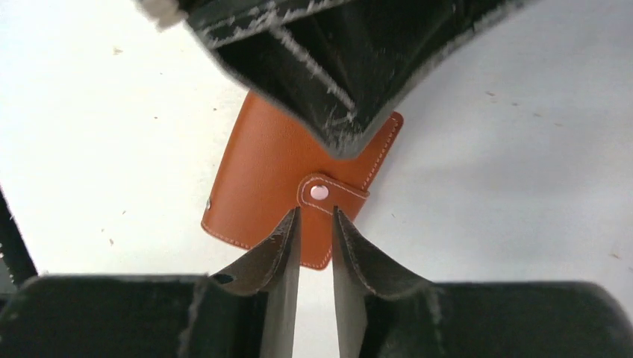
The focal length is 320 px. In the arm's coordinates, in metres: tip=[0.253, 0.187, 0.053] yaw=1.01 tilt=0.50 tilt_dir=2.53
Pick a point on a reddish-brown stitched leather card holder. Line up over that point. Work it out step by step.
Reddish-brown stitched leather card holder: at (280, 174)
Spot straight below the gripper: (314, 195)
Gap right in the image ~ -0.018 m
Gap up in the image ~ 0.010 m
Image right, in the arm's axes = (cos(yaw), sin(yaw)) = (cos(1.01), sin(1.01)) = (0.532, 0.847)
Image up, in the arm's axes = (-sin(yaw), cos(yaw)) = (-0.847, 0.532)
Move = gap right * image right + gap up * image up = -0.018 * (0.532, 0.847) + 0.010 * (-0.847, 0.532) = (-0.018, -0.010) m
Goal = tip + move = (0.253, 0.187) + (-0.018, -0.010) = (0.235, 0.177) m
Distance to move = sqrt((-0.018)**2 + (-0.010)**2) = 0.021 m
Lined up before moving (within 0.02 m)? 0.021 >= 0.02, so no
